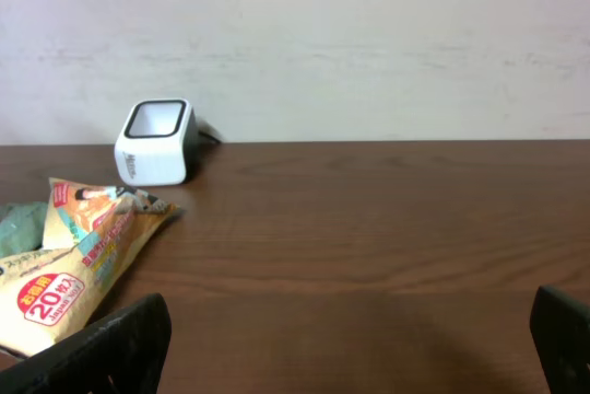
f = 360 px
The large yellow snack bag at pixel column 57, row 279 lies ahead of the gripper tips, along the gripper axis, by 5.5 inches.
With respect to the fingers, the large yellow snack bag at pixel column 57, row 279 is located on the left.
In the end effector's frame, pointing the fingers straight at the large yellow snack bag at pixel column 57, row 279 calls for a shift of 8.5 inches left and 3.8 inches down.
